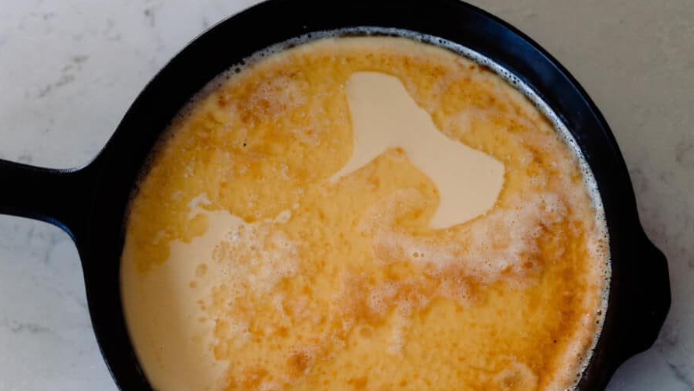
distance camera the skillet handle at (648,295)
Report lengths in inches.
21.0 in

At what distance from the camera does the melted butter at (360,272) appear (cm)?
55.6 cm

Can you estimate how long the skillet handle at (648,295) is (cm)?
5.7 cm

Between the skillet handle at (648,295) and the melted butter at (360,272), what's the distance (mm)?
136 mm

